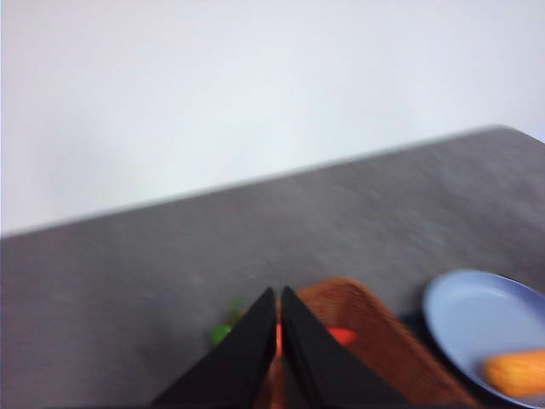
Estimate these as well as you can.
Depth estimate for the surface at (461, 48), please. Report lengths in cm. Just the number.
87.3
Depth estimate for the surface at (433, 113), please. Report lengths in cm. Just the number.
94.5
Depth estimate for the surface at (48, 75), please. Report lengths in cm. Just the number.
53.4
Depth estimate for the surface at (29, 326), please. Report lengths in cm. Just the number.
49.5
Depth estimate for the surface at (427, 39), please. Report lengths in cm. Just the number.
81.0
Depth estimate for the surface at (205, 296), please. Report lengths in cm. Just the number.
55.2
